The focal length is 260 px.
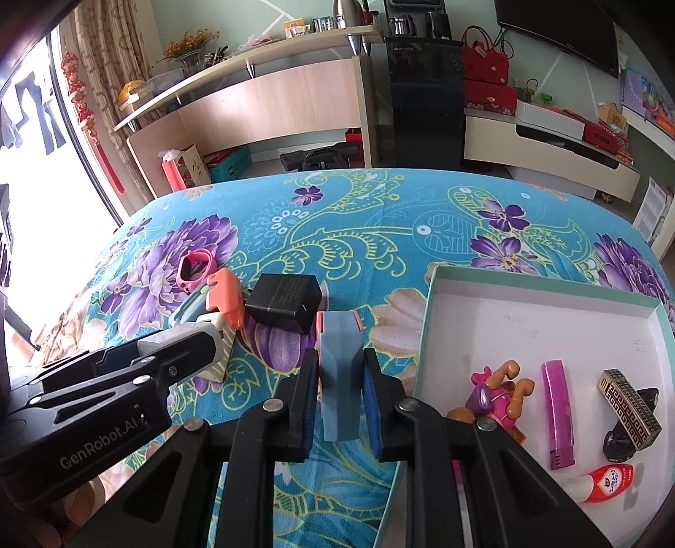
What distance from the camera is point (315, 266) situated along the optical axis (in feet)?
0.804

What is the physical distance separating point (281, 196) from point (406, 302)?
0.229 meters

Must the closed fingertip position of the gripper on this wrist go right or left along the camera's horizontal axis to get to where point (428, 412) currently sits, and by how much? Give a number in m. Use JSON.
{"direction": "right", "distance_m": 0.029}

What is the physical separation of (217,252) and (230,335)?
13.3 centimetres

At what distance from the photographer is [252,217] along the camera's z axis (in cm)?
31.5

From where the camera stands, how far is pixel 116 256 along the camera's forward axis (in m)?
0.342

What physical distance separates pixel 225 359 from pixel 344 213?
0.649ft

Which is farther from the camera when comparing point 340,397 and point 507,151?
point 507,151

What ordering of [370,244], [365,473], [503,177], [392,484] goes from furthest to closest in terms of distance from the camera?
[503,177], [370,244], [365,473], [392,484]

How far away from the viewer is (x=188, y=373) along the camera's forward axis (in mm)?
111

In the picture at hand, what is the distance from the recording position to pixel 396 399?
84 mm

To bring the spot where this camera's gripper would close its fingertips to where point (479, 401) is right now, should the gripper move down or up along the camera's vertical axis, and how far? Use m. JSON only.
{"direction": "down", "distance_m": 0.025}

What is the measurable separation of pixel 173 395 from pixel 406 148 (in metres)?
1.227

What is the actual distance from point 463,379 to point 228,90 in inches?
64.03

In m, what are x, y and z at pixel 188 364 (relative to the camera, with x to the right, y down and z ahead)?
(-0.075, 0.038, 0.112)

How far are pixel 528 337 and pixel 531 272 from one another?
77 mm

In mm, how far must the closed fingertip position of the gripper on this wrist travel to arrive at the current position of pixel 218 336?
74

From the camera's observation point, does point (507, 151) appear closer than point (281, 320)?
No

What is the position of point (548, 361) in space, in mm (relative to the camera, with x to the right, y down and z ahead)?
(153, 52, 134)

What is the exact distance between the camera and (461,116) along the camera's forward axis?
840mm

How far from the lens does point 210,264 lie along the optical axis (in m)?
0.254

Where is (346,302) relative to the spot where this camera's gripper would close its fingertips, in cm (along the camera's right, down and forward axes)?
(0.7, -2.6, 8.5)

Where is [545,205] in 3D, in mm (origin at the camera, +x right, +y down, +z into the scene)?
(277, -112, 245)

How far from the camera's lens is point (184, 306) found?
0.217 metres

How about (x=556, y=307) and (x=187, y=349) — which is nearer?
(x=187, y=349)

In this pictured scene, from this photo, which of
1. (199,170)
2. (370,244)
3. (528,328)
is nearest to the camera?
(528,328)

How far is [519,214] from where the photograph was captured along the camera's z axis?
0.797 feet
